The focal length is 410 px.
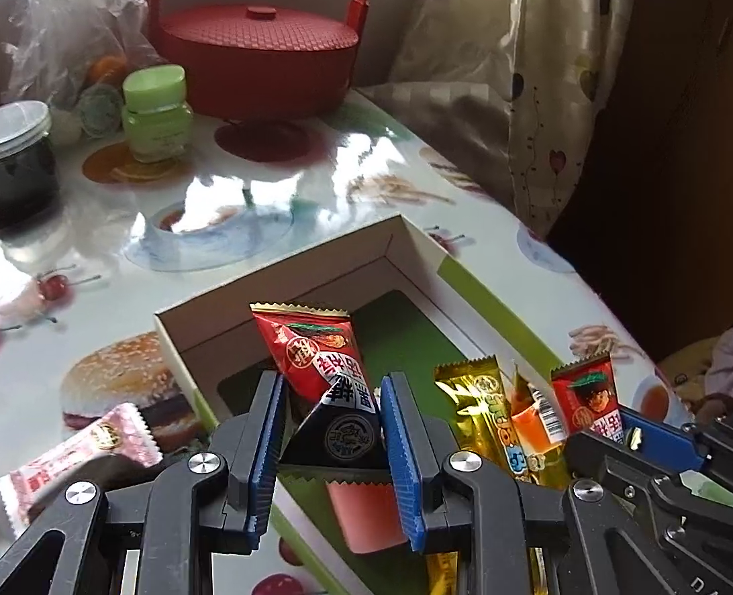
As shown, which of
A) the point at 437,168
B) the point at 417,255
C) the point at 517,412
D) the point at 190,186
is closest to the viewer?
the point at 517,412

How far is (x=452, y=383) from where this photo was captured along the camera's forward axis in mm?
196

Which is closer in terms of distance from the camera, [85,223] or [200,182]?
[85,223]

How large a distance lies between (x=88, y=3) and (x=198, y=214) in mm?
224

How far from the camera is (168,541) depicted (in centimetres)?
5.5

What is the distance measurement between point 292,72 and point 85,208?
21.3cm

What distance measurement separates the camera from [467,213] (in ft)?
1.04

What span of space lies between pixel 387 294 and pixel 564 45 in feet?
1.86

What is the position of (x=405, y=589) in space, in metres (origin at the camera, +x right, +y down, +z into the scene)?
(0.019, 0.120, 0.138)

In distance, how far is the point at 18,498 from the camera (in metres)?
0.10

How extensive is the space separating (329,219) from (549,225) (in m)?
0.49

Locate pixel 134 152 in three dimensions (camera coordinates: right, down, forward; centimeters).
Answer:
(-17.8, -11.2, 26.9)

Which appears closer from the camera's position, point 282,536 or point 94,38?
point 282,536

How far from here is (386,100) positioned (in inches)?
23.84

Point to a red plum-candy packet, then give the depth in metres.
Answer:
[315, 358], 0.118 metres

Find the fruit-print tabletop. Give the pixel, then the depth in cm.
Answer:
(264, 204), 27.1 cm

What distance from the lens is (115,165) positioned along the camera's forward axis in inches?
10.32

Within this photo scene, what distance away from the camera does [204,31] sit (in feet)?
0.99

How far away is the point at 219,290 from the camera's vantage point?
0.17 metres
